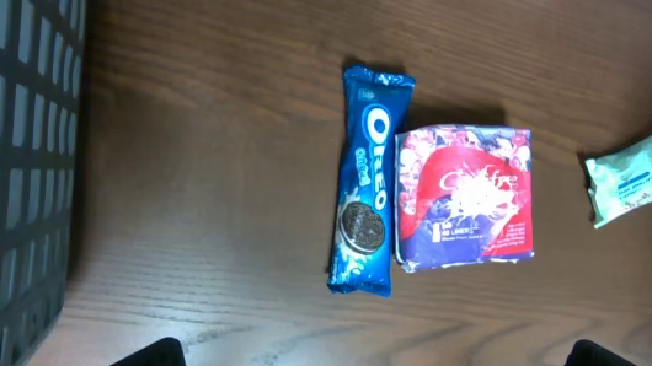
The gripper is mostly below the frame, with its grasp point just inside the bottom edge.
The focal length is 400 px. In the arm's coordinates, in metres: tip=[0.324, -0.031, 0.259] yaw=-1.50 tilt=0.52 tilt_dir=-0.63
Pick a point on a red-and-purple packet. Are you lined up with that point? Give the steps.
Red-and-purple packet: at (463, 163)
Spot straight below the gripper: (264, 239)
Gap right in the picture ≈ 0.158 m
Gap up in the picture ≈ 0.066 m
Picture right, in the arm's axes = (cos(yaw), sin(yaw)) = (cos(-1.50), sin(-1.50)) = (0.071, -0.997)
Picture up, in the arm's axes = (-sin(yaw), cos(yaw)) = (0.997, 0.071)
Move = gap right · picture right + gap up · picture up = 0.158 · (0.071, -0.997) + 0.066 · (0.997, 0.071) = (0.077, -0.153) m
New position = tip + move = (0.324, -0.031) + (0.077, -0.153) = (0.401, -0.184) m
Length of the move = √(0.077² + (-0.153)²) = 0.171 m
Lined up (within 0.02 m)? 0.171 ≥ 0.02, so no
